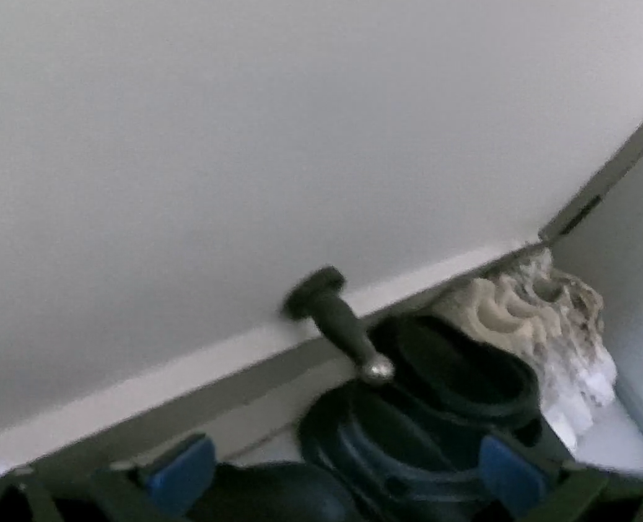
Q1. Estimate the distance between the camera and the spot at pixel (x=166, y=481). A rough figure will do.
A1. 10 cm.

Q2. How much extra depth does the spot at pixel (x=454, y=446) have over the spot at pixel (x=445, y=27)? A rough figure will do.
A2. 15 cm.

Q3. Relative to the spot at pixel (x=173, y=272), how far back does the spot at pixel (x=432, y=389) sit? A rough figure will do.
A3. 16 cm.

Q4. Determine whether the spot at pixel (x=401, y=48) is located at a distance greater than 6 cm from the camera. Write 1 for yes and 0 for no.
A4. 1

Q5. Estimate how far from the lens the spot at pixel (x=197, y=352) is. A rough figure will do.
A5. 25 cm.

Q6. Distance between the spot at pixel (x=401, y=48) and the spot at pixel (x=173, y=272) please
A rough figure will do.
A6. 13 cm.

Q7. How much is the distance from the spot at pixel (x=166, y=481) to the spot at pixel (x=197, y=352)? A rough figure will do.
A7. 15 cm.

